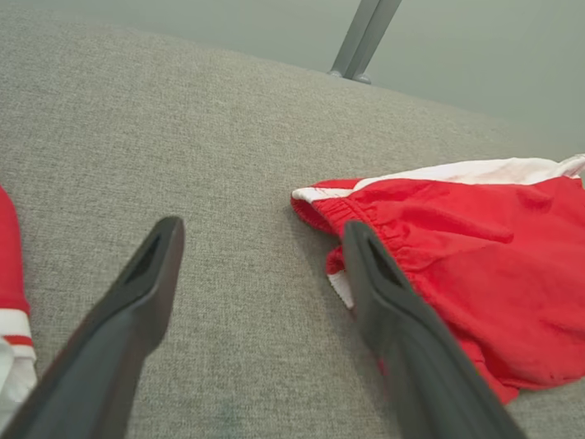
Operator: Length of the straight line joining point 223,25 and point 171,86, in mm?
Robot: Approximately 335 mm.
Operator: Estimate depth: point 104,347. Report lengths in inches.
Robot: Close to 2.7 in.
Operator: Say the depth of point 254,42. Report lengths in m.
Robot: Depth: 0.594 m.
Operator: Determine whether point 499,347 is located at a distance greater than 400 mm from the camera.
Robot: No
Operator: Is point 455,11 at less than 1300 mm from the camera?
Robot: Yes
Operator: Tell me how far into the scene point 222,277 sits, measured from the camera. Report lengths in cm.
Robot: Approximately 19.2 cm.
